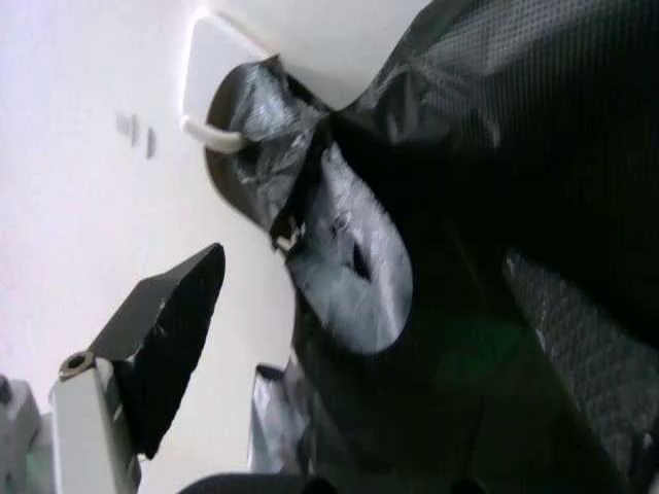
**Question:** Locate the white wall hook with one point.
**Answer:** column 212, row 62

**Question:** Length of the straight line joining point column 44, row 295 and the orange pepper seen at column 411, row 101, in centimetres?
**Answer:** not visible

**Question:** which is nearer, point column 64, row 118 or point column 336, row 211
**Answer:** point column 336, row 211

